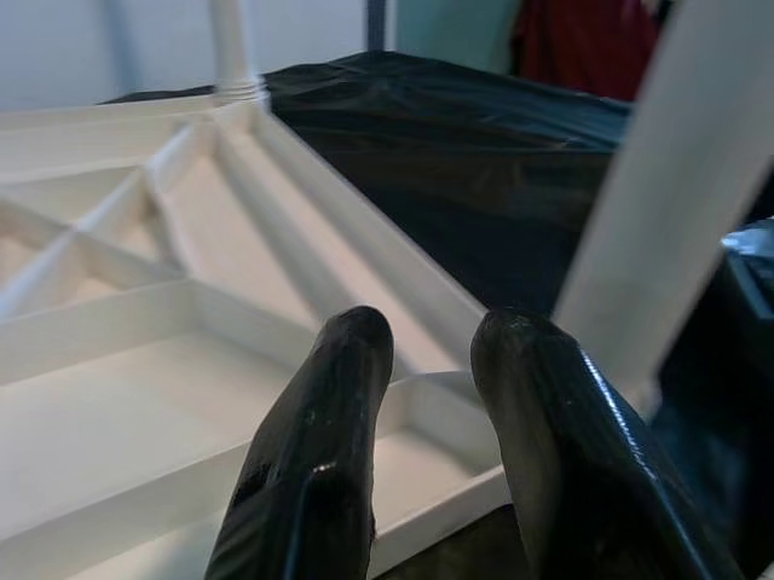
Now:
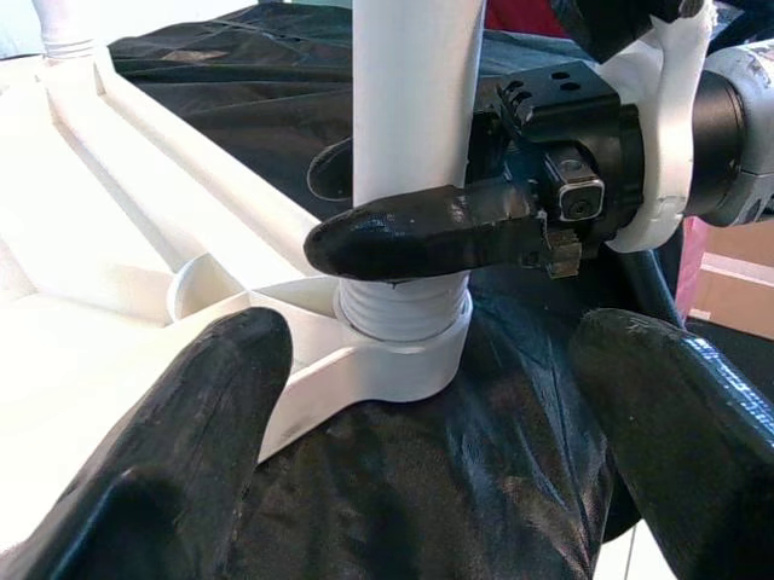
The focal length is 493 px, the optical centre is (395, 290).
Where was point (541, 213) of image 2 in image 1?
moved
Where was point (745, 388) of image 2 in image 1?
on the gripper
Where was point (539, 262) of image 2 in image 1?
moved
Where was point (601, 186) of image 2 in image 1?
moved
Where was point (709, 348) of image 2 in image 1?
on the gripper
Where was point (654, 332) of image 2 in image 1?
on the gripper
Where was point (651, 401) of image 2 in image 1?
on the gripper
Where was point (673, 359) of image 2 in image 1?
on the gripper
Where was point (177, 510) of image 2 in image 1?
on the gripper
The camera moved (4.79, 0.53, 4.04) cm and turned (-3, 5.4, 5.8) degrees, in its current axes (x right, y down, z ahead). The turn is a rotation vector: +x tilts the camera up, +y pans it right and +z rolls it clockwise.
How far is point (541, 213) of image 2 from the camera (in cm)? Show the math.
Same point in image 1: it moved, so can't triangulate
Depth by eye ≈ 13.8 cm
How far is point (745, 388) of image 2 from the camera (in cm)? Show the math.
Same point in image 1: it moves with the camera, so can't triangulate
Depth by eye ≈ 6.5 cm
